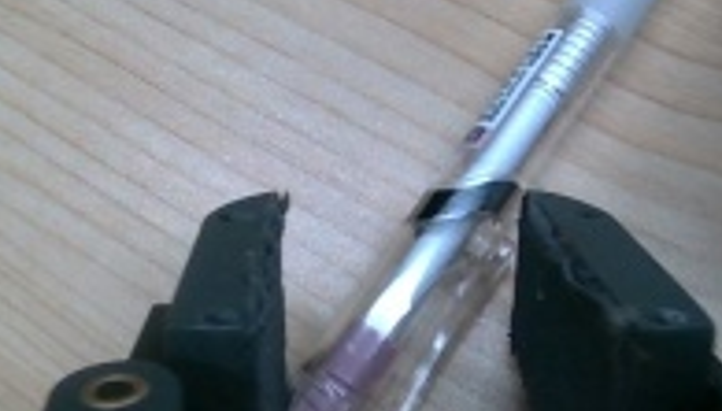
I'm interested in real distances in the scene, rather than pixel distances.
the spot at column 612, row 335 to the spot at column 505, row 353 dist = 1.7 inches.
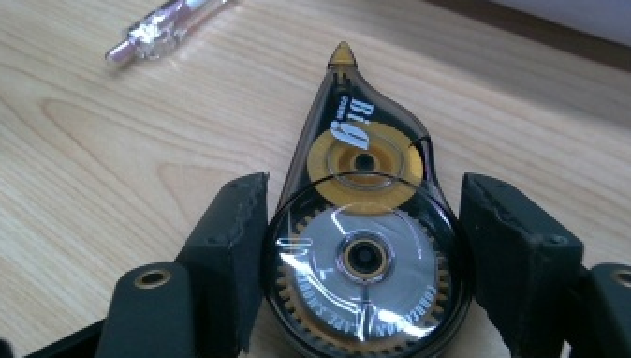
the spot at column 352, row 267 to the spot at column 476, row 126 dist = 3.0 inches.
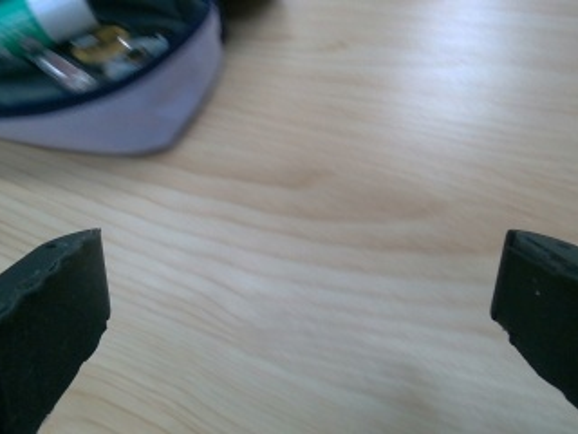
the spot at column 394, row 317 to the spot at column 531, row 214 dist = 2.9 inches.
